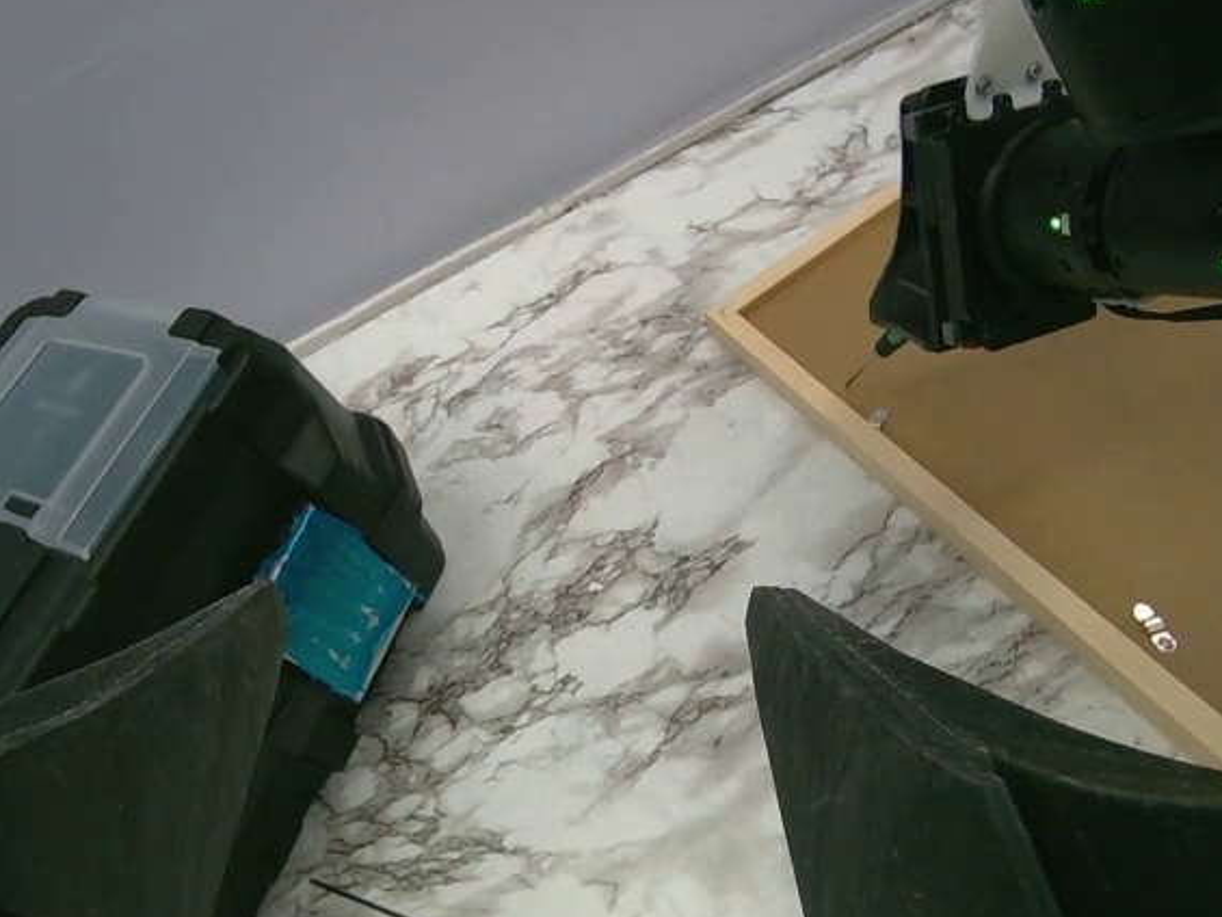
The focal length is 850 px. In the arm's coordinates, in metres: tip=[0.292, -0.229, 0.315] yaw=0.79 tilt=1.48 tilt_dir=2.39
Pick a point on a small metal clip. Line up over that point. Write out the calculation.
Small metal clip: at (1145, 613)
Going straight down, the gripper lands at: (718, 895)
Error right in the picture ≈ 0.208 m
Error up in the picture ≈ 0.106 m
Picture right, in the arm's axes = (cos(yaw), sin(yaw)) = (cos(0.79), sin(0.79)) = (0.704, 0.710)
Picture up, in the arm's axes = (-sin(yaw), cos(yaw)) = (-0.710, 0.704)
Move = error right × picture right + error up × picture up = 0.208 × (0.704, 0.710) + 0.106 × (-0.710, 0.704) = (0.071, 0.222) m
New position = tip + move = (0.292, -0.229) + (0.071, 0.222) = (0.363, -0.007) m
Distance to move = √(0.071² + 0.222²) = 0.233 m
Lined up already (within 0.02 m)? 0.233 ≥ 0.02, so no
